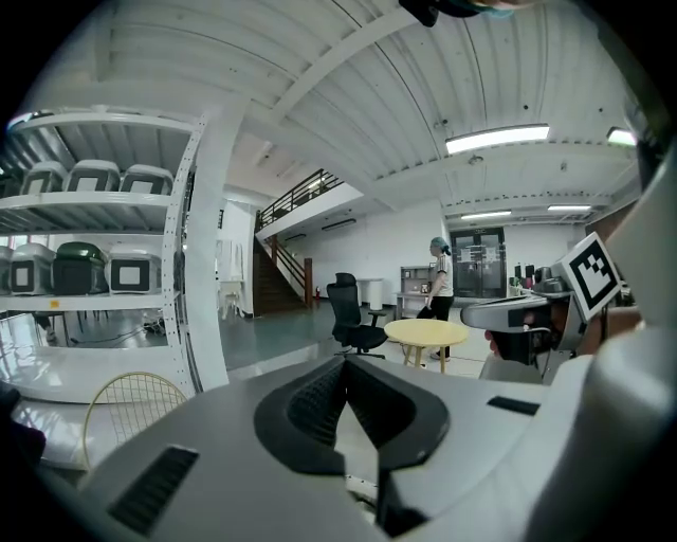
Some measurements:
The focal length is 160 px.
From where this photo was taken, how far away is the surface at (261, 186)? ~683.1 cm
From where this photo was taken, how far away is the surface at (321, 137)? ~167.7 cm
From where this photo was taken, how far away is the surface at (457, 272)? ~459.4 cm
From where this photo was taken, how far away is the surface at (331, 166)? ~201.2 cm
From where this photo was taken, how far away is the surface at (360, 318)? ~205.2 cm
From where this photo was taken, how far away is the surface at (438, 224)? ~316.0 cm
